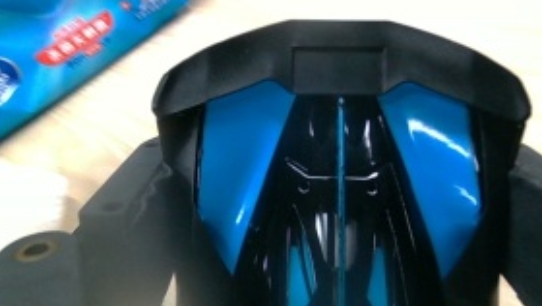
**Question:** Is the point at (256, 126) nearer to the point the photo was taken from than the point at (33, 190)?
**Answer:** yes

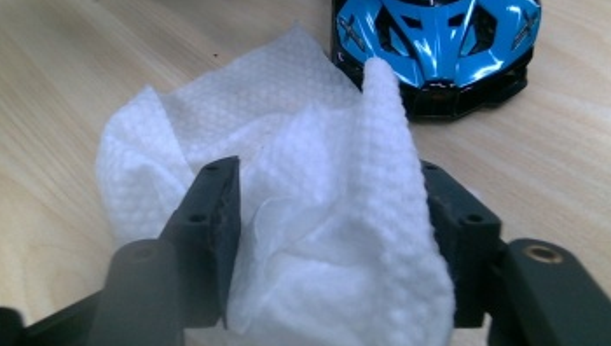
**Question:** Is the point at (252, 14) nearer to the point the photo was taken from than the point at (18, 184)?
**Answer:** no

